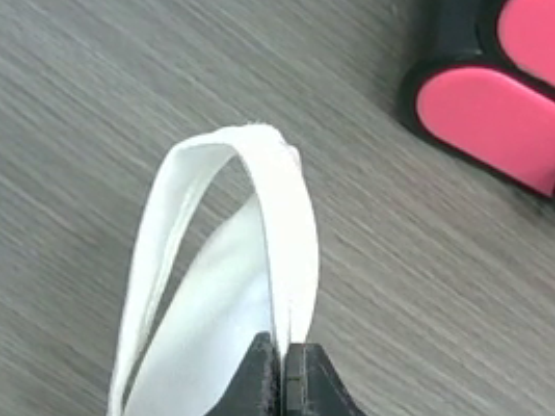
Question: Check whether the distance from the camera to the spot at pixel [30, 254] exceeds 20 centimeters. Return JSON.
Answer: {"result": true}

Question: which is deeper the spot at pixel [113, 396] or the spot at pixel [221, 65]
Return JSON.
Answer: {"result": "spot at pixel [221, 65]"}

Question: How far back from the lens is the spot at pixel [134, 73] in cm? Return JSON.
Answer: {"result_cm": 33.5}

